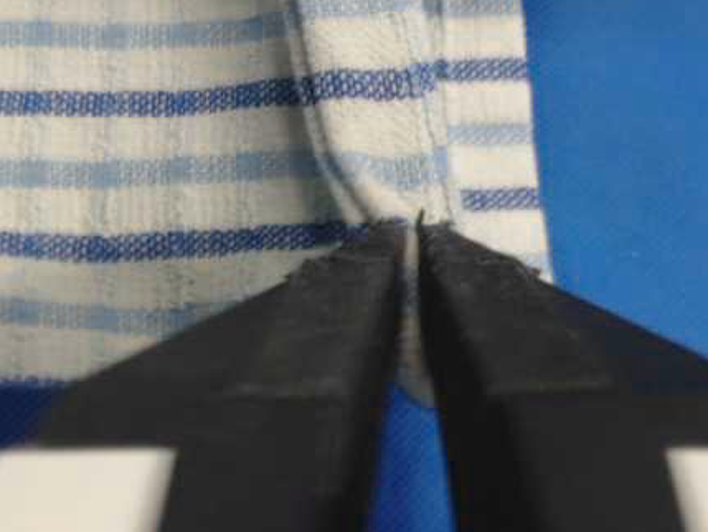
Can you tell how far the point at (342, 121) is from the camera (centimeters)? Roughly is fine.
18 centimeters

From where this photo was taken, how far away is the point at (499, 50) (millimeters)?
199 millimeters

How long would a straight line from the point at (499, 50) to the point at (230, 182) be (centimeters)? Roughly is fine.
6 centimeters

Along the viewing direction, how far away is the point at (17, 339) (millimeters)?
189 millimeters

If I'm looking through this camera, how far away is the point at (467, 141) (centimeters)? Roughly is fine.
20 centimeters

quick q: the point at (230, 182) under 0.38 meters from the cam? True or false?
true

